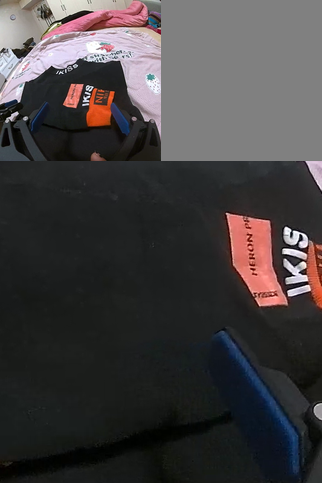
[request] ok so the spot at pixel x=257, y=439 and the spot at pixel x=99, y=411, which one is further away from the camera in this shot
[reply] the spot at pixel x=99, y=411
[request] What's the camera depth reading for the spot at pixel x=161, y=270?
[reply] 8 in
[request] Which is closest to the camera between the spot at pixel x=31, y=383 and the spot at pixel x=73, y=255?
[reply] the spot at pixel x=31, y=383
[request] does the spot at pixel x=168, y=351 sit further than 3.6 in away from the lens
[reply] yep
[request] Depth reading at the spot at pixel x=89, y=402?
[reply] 6 in
